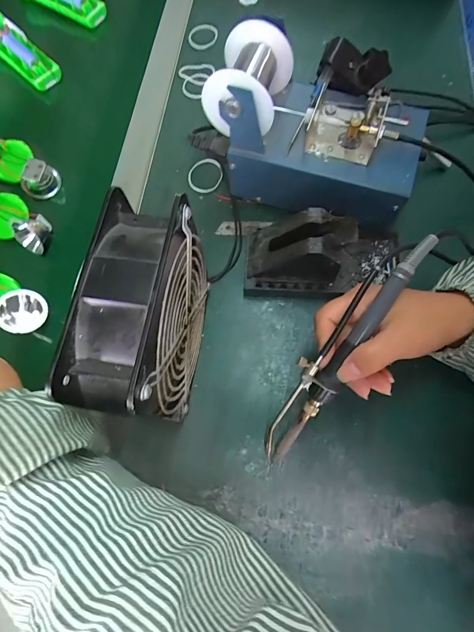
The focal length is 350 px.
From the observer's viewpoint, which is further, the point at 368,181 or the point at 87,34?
the point at 87,34

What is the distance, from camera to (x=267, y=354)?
1.147 ft

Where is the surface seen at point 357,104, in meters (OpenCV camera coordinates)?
(0.124, -0.219, 0.357)

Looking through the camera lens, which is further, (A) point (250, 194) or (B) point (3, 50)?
(B) point (3, 50)

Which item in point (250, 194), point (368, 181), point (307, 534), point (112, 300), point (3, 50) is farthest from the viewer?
point (3, 50)

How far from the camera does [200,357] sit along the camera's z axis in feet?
1.130

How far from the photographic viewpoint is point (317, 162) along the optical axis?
1.102 feet

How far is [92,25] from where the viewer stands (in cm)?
54.3

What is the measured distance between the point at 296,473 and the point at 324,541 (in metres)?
0.056

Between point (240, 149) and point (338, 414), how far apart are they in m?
0.274

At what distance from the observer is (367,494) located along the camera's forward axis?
0.305 metres

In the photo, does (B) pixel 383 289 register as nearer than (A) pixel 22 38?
Yes

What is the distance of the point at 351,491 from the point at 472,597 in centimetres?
11.1

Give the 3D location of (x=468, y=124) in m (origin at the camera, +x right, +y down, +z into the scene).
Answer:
(0.297, -0.245, 0.442)

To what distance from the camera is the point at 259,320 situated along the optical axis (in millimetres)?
362

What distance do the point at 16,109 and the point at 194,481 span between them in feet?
2.364

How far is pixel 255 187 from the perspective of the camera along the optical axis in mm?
381

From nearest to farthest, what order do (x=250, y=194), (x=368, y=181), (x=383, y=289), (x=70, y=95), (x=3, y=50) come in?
(x=383, y=289) → (x=368, y=181) → (x=250, y=194) → (x=3, y=50) → (x=70, y=95)

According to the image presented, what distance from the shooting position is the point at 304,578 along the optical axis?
0.284 metres

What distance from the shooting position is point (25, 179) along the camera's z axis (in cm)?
41.3

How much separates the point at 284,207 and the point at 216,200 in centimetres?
8.1

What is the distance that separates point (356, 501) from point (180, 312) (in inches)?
8.75

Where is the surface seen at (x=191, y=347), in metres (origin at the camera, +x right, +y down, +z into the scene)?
(-0.039, 0.027, 0.302)
